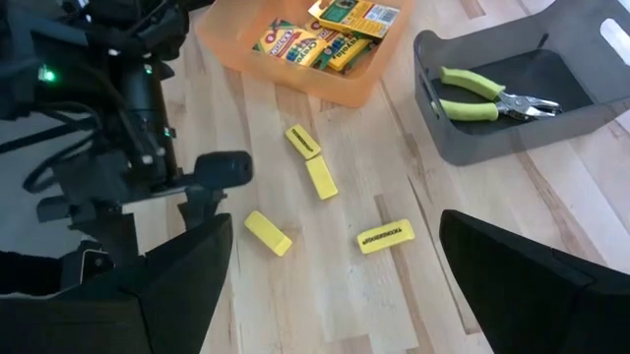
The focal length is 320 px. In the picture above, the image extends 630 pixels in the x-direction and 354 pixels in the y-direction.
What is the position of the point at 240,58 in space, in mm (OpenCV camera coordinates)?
(-100, -160, 433)

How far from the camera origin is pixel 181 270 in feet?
0.235

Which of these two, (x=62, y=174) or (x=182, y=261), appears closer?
(x=182, y=261)

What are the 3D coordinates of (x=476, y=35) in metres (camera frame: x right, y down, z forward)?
(0.177, -0.153, 0.346)

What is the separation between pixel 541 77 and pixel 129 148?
0.443 metres

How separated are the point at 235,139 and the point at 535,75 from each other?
0.379 meters

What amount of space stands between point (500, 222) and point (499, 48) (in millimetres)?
205

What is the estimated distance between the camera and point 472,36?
34.6cm

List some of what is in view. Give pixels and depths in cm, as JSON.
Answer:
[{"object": "crayon boxes", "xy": [306, 44], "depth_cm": 43.7}]

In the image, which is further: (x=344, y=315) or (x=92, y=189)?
(x=344, y=315)

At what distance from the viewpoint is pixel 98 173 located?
227 millimetres

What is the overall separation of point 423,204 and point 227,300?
0.778ft

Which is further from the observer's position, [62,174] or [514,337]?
[62,174]

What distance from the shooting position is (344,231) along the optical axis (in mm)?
353

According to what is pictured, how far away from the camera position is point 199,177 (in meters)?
0.276

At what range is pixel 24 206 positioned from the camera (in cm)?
140.8

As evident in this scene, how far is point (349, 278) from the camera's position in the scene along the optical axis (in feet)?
1.092

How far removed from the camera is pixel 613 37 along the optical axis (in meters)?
0.330
